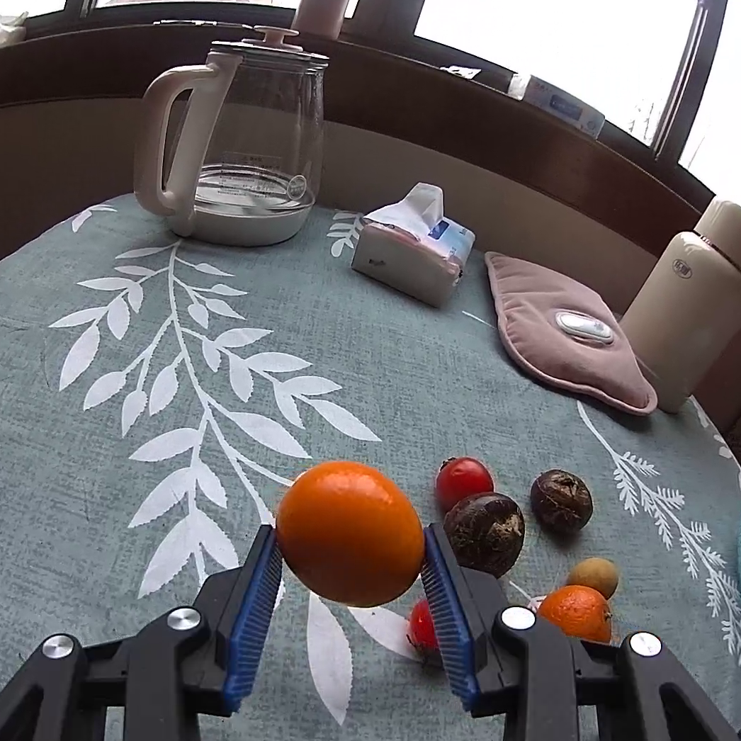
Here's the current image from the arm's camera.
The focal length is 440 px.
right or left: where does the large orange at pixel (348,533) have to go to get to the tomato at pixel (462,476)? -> right
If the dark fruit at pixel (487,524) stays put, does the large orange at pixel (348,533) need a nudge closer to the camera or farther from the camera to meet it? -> farther
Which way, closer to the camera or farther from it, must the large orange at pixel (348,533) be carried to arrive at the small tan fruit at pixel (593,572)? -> farther
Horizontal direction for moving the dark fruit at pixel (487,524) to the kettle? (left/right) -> left
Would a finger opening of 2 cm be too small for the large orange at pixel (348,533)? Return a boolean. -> true
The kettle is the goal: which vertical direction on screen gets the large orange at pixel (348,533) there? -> up
